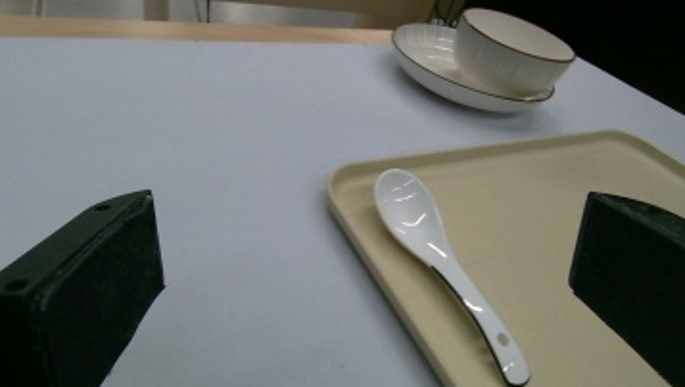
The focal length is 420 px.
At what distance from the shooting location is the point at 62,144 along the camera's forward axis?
0.244m

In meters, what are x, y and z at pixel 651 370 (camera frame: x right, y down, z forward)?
(0.163, 0.094, 0.226)

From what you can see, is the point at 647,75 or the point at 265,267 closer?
the point at 265,267

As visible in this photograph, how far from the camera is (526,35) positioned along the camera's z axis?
451mm

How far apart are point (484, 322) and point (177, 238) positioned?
16.4 centimetres

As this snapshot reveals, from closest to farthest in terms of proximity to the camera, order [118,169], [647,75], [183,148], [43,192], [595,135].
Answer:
[43,192]
[118,169]
[183,148]
[595,135]
[647,75]

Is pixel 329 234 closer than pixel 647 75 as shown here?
Yes

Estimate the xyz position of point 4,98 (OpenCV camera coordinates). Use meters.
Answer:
(-0.224, -0.063, 0.262)

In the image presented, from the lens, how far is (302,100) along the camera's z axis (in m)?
0.356

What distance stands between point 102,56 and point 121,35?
0.100 metres

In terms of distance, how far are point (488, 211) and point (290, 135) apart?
152 mm

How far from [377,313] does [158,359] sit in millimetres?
105

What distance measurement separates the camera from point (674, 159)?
0.421m

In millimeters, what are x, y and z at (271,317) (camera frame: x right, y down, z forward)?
(-34, 59, 196)

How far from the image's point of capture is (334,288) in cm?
21.8

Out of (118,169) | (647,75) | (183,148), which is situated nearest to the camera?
(118,169)

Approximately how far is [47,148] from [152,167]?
63 millimetres

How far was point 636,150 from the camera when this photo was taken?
438mm

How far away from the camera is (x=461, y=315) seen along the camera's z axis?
22.2 centimetres

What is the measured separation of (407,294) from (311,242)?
0.060 metres

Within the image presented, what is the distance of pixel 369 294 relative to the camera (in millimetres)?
221

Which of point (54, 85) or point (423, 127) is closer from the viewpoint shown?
point (54, 85)

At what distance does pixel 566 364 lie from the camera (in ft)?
0.707
